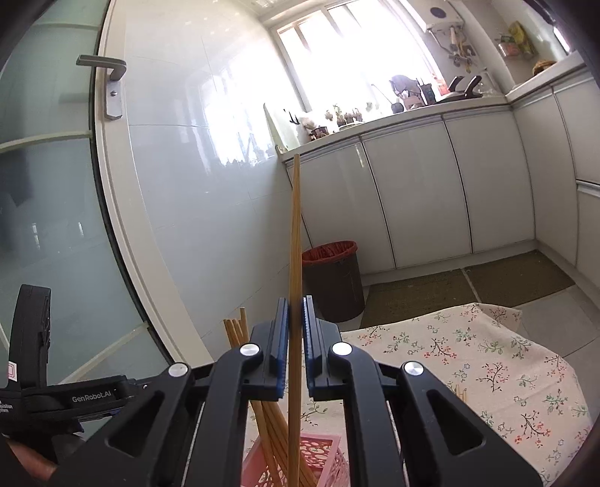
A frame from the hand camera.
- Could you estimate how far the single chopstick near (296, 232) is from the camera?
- ~137 millimeters
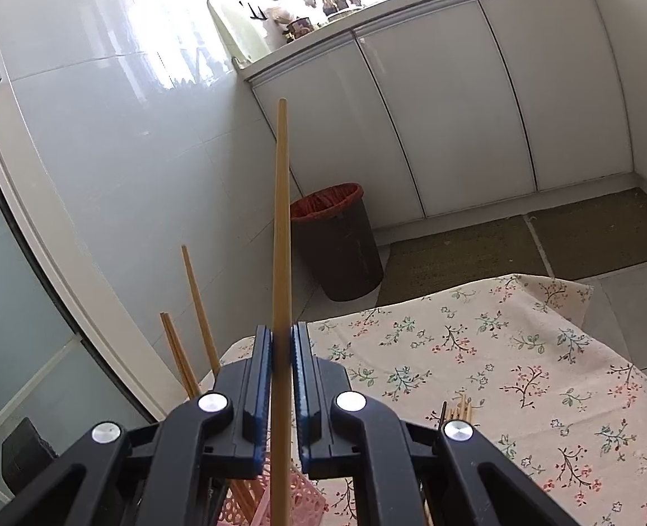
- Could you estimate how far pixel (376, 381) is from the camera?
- ~383 millimeters
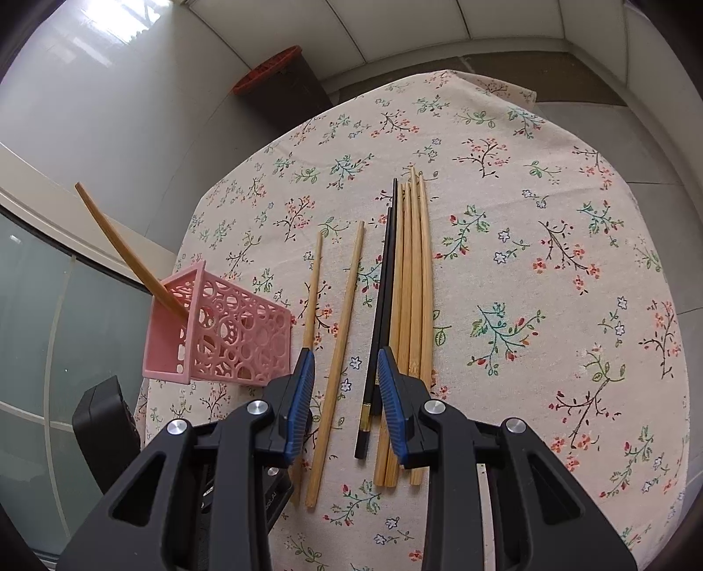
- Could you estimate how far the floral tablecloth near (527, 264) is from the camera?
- ~154 millimeters
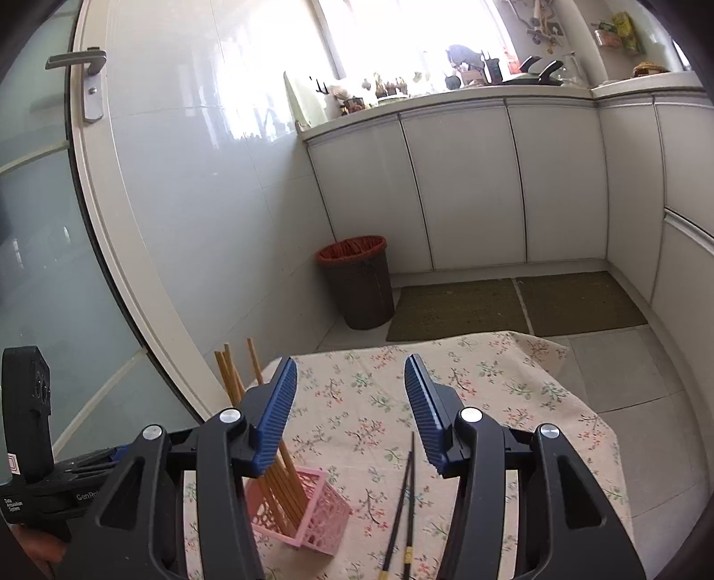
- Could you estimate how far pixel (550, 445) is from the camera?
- ~54 millimeters
